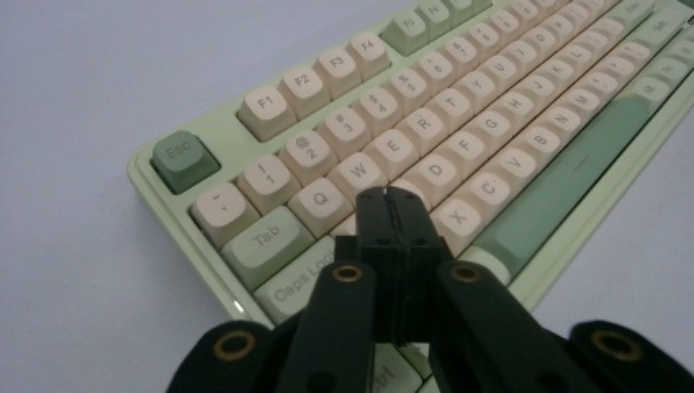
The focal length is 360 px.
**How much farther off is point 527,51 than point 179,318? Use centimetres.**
4.7 cm.

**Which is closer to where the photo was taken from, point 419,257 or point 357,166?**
Point 419,257.

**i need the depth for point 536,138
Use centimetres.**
15.2 cm.

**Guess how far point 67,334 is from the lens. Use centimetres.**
12.8 cm.

